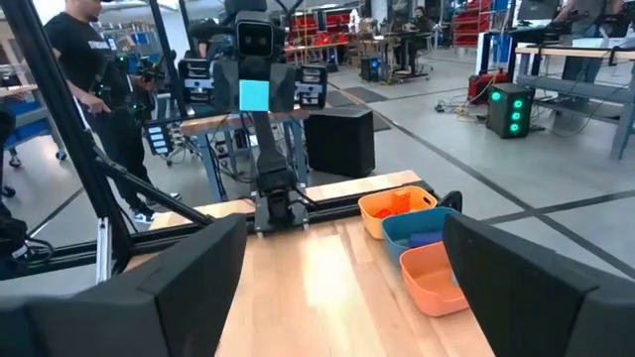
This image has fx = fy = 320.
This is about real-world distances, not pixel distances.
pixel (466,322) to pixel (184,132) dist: 173.2 centimeters
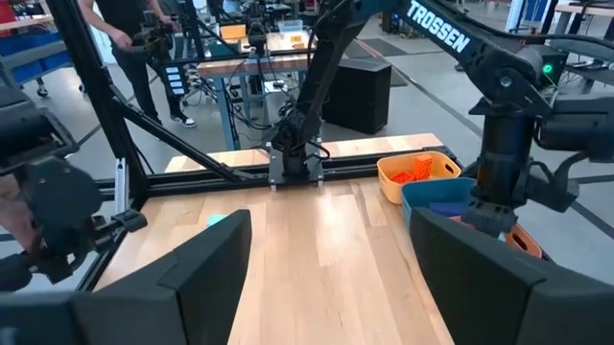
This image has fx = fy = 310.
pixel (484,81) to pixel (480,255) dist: 38.8 centimeters
